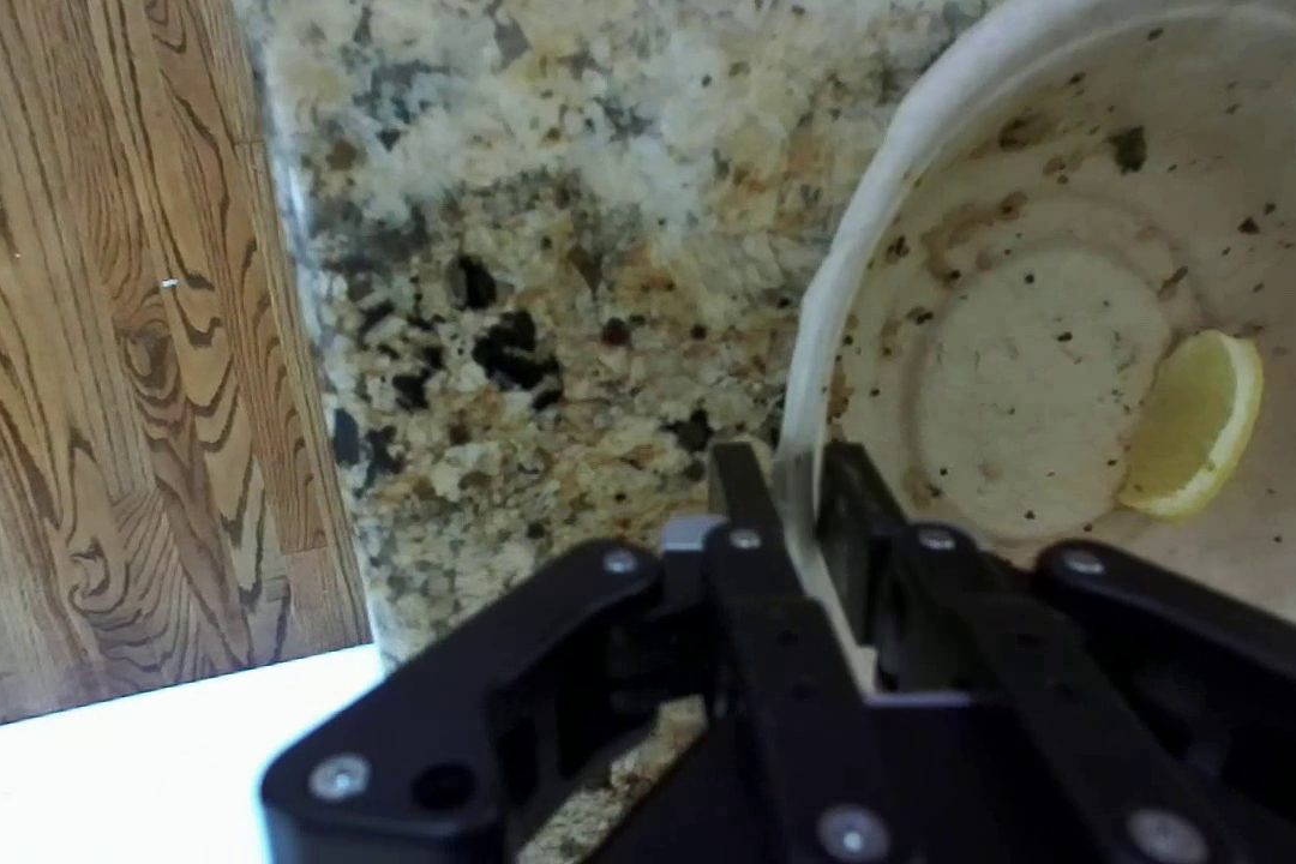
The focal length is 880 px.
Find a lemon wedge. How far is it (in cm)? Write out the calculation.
Position in the image: (1195, 427)
Opposite edges: (1157, 517), (1229, 336)
Span in the image = sqrt((1229 - 1157)^2 + (517 - 336)^2) = 195 px
Actual span ≈ 5.3 cm
Distance = focal length * actual span / span in the image = 880 * 5.3 / 195 = 23.9 cm
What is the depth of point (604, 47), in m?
0.204
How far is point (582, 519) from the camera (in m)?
0.225
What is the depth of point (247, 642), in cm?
112.6
